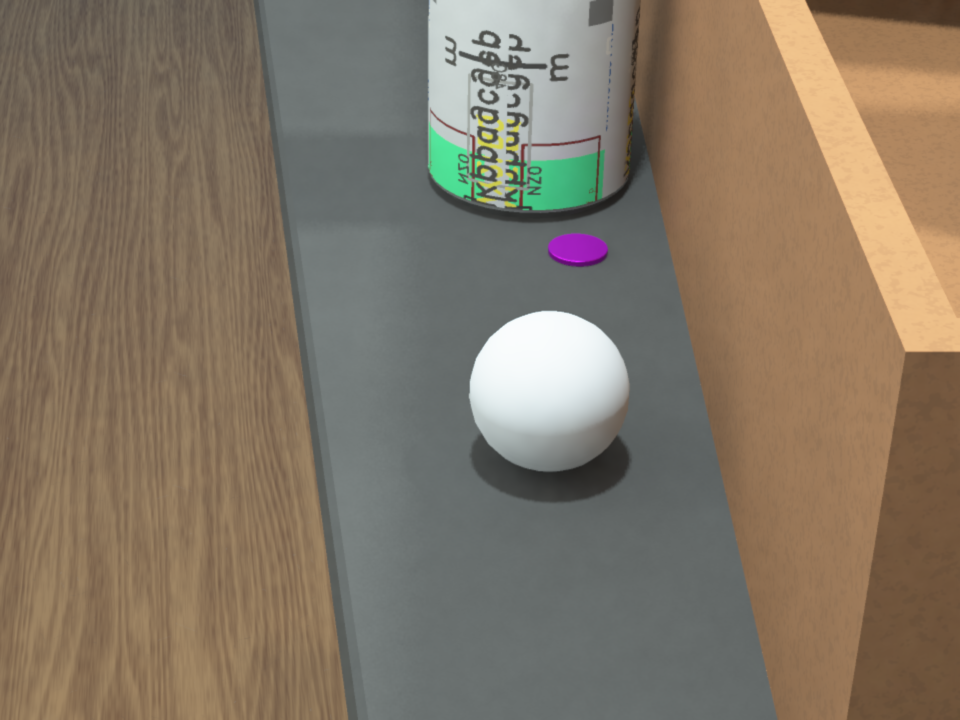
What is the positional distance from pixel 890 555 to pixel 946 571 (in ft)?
0.034

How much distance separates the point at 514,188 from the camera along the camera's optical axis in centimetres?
57.7

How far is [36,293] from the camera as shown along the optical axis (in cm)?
238.4

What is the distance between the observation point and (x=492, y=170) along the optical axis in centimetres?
57.6

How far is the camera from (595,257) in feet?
1.839

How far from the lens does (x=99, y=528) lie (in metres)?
1.958

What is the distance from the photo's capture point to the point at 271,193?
2.643m

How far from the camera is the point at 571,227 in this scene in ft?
1.908

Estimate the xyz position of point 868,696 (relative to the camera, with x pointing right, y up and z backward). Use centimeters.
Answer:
(6.8, -5.9, -32.3)

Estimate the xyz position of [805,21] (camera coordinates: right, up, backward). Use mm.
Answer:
(71, 74, -406)

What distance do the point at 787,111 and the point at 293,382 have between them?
1853 millimetres

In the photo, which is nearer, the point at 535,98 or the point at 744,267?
the point at 744,267

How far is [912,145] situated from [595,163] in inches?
4.86

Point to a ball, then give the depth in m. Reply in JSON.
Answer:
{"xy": [549, 391], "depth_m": 0.442}

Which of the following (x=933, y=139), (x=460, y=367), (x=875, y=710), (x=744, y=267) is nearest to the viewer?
(x=875, y=710)

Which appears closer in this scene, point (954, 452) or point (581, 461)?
point (954, 452)

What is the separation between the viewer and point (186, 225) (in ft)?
8.378

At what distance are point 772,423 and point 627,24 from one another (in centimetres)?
20.4
